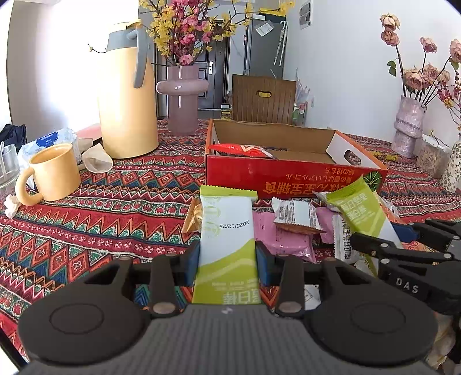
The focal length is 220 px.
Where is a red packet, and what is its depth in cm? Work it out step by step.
Location: (239, 150)
Opposite edges: (209, 147), (270, 153)
Span in pixels = sqrt((270 - 209)^2 + (153 - 147)^2) = 61 px
True span ≈ 8.8 cm
Distance from the camera = focal length * true span / span in pixels = 220 * 8.8 / 61 = 31.7 cm
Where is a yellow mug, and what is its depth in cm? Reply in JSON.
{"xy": [55, 173], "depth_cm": 27.5}
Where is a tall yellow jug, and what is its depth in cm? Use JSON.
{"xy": [127, 95], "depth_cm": 37.3}
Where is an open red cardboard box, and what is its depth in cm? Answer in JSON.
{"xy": [288, 176], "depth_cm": 30.8}
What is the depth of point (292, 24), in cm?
214.3
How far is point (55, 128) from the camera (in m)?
2.497
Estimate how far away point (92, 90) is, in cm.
227.4
